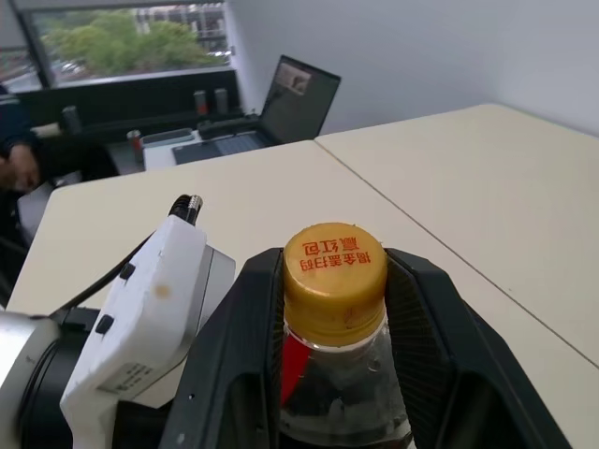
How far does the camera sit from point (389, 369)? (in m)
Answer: 0.096 metres
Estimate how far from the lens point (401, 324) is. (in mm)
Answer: 80 millimetres
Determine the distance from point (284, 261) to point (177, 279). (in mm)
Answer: 34 millimetres
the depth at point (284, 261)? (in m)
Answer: 0.090 metres
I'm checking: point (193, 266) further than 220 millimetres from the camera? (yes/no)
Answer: No
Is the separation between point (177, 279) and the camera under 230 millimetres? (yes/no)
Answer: Yes
